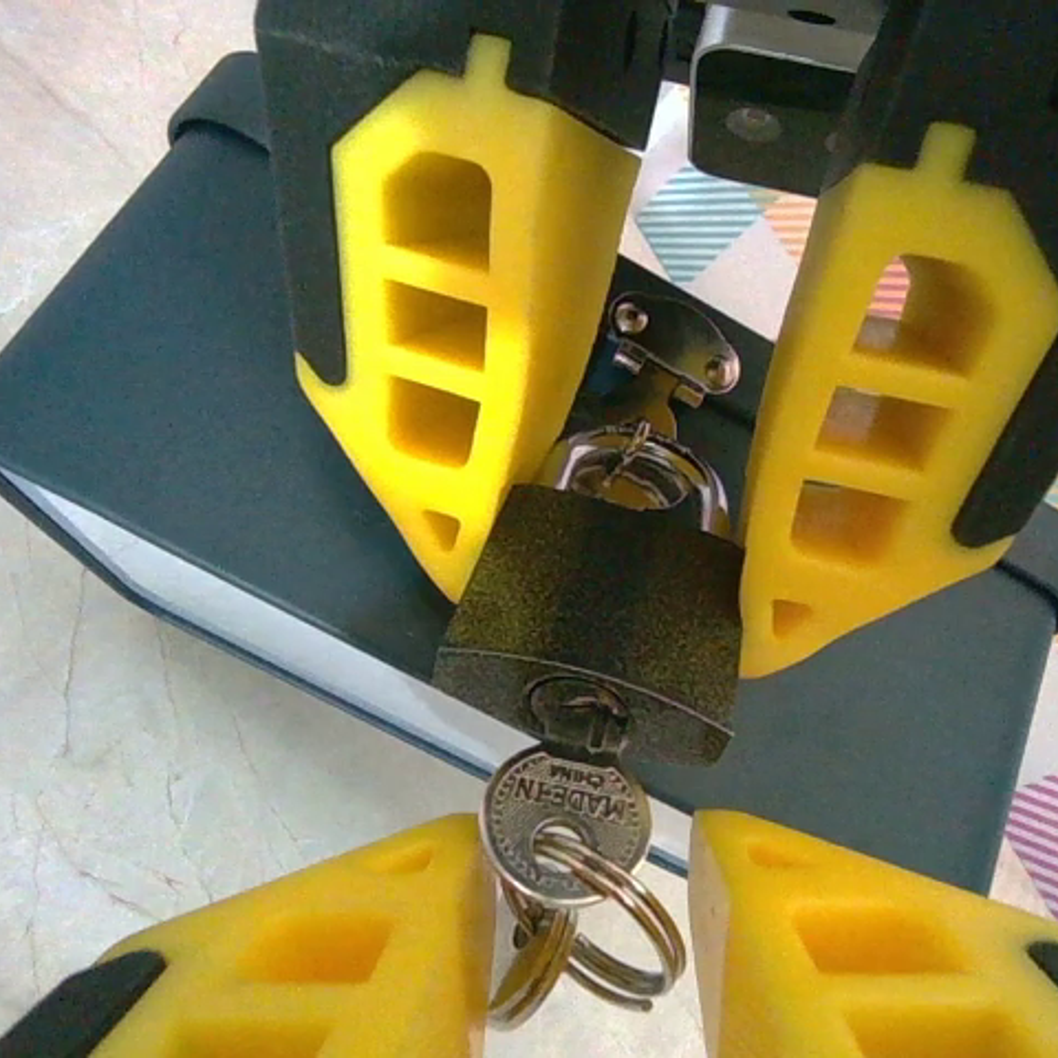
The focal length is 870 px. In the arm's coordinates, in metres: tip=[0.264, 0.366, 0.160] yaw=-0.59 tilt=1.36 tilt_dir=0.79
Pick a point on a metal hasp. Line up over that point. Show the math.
Metal hasp: pixel (673, 353)
Where the gripper would land: (592, 858)
Error right in the picture ≈ -0.005 m, ignoring height (the point only appears right of the landing spot because of the viewpoint)
Error up in the picture ≈ 0.064 m
Picture right, in the arm's axes = (cos(yaw), sin(yaw)) = (cos(-0.59), sin(-0.59)) = (0.831, -0.556)
Picture up, in the arm's axes = (-sin(yaw), cos(yaw)) = (0.556, 0.831)
Move = error right × picture right + error up × picture up = -0.005 × (0.831, -0.556) + 0.064 × (0.556, 0.831) = (0.031, 0.056) m
New position = tip + move = (0.264, 0.366) + (0.031, 0.056) = (0.295, 0.422) m
Distance to move = √(0.031² + 0.056²) = 0.064 m
Already lined up (within 0.02 m)? 0.064 ≥ 0.02, so no
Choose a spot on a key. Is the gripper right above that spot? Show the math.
Key: pixel (571, 821)
Where the gripper would land: (592, 858)
Error right in the picture ≈ -0.006 m
Error up in the picture ≈ 0.001 m
Picture right, in the arm's axes = (cos(yaw), sin(yaw)) = (cos(-0.59), sin(-0.59)) = (0.831, -0.556)
Picture up, in the arm's axes = (-sin(yaw), cos(yaw)) = (0.556, 0.831)
Move = error right × picture right + error up × picture up = -0.006 × (0.831, -0.556) + 0.001 × (0.556, 0.831) = (-0.004, 0.004) m
New position = tip + move = (0.264, 0.366) + (-0.004, 0.004) = (0.260, 0.370) m
Distance to move = √((-0.004)² + 0.004²) = 0.006 m
Lined up (within 0.02 m)? 0.006 < 0.02, so yes
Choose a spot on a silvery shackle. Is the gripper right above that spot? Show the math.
Silvery shackle: pixel (646, 474)
Where the gripper would land: (592, 858)
Error right in the picture ≈ -0.006 m, ignoring height (the point only appears right of the landing spot because of the viewpoint)
Error up in the picture ≈ 0.042 m
Picture right, in the arm's axes = (cos(yaw), sin(yaw)) = (cos(-0.59), sin(-0.59)) = (0.831, -0.556)
Picture up, in the arm's axes = (-sin(yaw), cos(yaw)) = (0.556, 0.831)
Move = error right × picture right + error up × picture up = -0.006 × (0.831, -0.556) + 0.042 × (0.556, 0.831) = (0.018, 0.038) m
New position = tip + move = (0.264, 0.366) + (0.018, 0.038) = (0.282, 0.404) m
Distance to move = √(0.018² + 0.038²) = 0.042 m
Lined up (within 0.02 m)? 0.042 ≥ 0.02, so no
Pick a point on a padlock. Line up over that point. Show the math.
Padlock: pixel (589, 640)
Where the gripper would land: (592, 858)
Error right in the picture ≈ -0.013 m
Error up in the picture ≈ 0.013 m
Picture right, in the arm's axes = (cos(yaw), sin(yaw)) = (cos(-0.59), sin(-0.59)) = (0.831, -0.556)
Picture up, in the arm's axes = (-sin(yaw), cos(yaw)) = (0.556, 0.831)
Move = error right × picture right + error up × picture up = -0.013 × (0.831, -0.556) + 0.013 × (0.556, 0.831) = (-0.004, 0.018) m
New position = tip + move = (0.264, 0.366) + (-0.004, 0.018) = (0.260, 0.384) m
Distance to move = √((-0.004)² + 0.018²) = 0.018 m
Already lined up (within 0.02 m)? 0.018 < 0.02, so yes
